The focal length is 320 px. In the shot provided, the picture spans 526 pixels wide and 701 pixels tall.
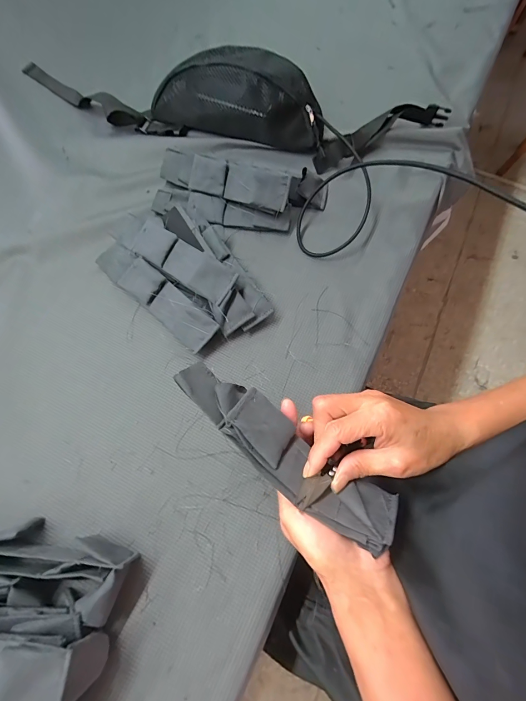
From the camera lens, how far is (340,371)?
40.1 centimetres

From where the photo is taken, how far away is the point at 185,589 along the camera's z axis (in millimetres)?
310

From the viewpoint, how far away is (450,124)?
569mm

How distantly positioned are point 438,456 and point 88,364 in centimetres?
38.1

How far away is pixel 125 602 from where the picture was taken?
30.3 centimetres

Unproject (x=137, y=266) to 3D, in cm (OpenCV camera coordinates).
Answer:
(-16.3, -11.0, 42.0)

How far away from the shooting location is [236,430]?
9.33 inches

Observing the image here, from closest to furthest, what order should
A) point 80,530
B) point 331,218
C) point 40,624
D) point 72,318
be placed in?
point 40,624 → point 80,530 → point 72,318 → point 331,218

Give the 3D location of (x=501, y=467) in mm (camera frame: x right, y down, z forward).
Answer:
(151, 74, 204)

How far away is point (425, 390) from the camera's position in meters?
1.29

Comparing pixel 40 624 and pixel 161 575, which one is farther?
pixel 161 575

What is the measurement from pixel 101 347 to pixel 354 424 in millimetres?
319

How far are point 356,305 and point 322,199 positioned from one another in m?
0.18

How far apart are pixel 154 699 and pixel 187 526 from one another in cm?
13.4

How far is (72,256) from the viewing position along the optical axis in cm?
44.4

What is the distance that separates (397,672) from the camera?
201 millimetres

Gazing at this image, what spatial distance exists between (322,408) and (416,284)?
139.8cm

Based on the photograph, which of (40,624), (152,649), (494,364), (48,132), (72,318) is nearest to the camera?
(40,624)

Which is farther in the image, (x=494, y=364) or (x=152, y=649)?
(x=494, y=364)

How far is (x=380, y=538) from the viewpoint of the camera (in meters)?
0.22

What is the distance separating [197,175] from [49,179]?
0.773 feet

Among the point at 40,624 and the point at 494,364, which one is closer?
the point at 40,624

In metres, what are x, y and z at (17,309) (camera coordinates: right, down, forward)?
(-0.317, -0.053, 0.418)
